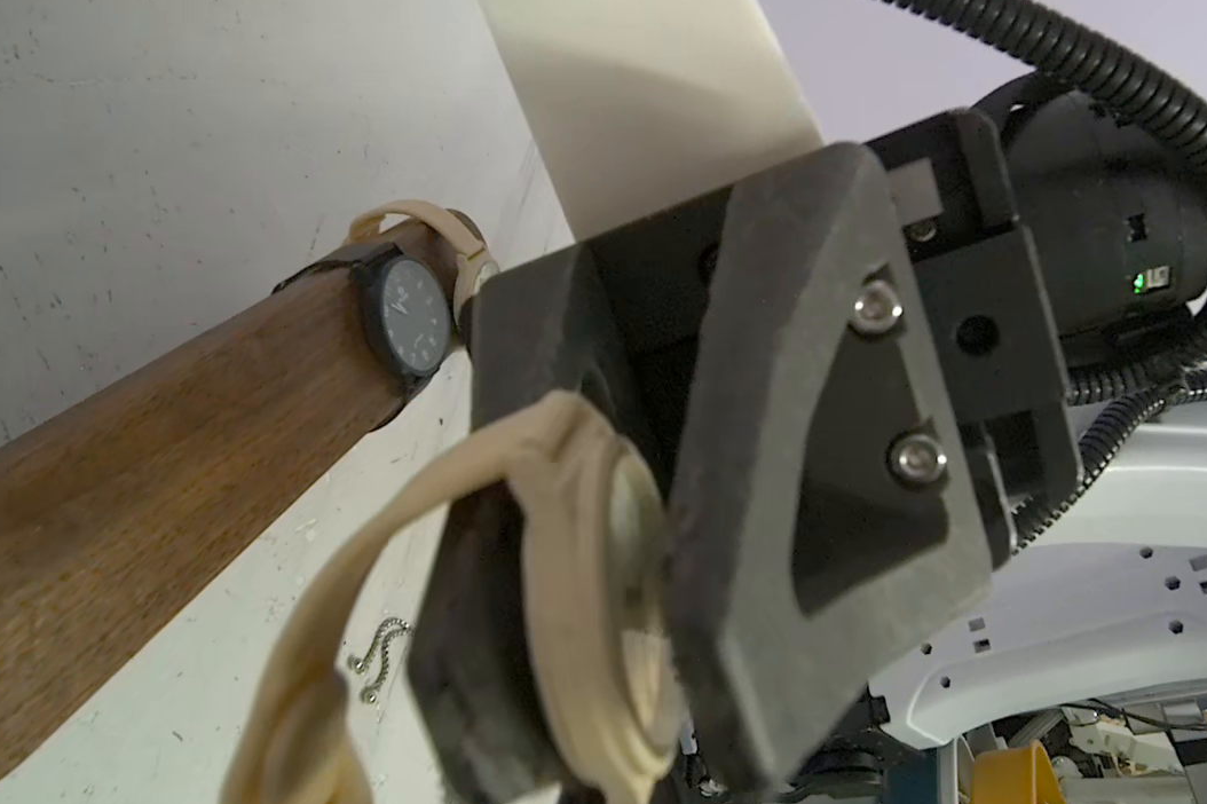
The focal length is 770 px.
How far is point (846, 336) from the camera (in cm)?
11.0
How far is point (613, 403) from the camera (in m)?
0.118
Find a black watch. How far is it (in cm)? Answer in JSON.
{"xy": [407, 310], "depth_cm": 26.9}
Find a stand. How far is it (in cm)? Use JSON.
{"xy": [57, 551], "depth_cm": 15.9}
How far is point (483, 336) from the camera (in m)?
0.114
